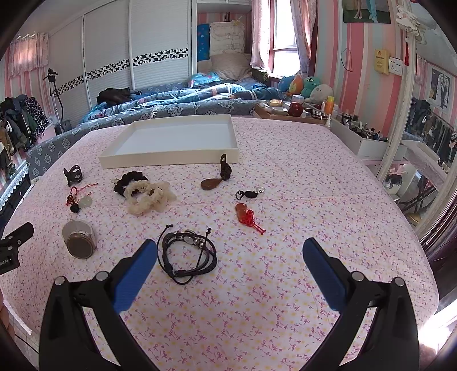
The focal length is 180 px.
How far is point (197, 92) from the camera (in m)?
1.40
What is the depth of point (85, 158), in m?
0.40
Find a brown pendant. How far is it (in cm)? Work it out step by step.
Location: (208, 184)
Edges: (200, 185), (219, 183)
Size in pixels = √((219 − 200)² + (185 − 183)²) = 19 px
Actual size ≈ 3.3 cm
Depth = focal length × actual size / size in pixels = 180 × 3.3 / 19 = 31.3 cm
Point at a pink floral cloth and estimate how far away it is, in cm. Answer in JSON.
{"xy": [259, 312], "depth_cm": 15.0}
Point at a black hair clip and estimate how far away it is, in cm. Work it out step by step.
Location: (250, 193)
Edges: (235, 196), (264, 191)
Size in pixels = √((264 − 235)² + (196 − 191)²) = 29 px
Actual size ≈ 5.0 cm
Depth = focal length × actual size / size in pixels = 180 × 5.0 / 29 = 31.0 cm
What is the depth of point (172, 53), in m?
2.02
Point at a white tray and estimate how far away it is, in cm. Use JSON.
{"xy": [186, 139], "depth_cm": 45.2}
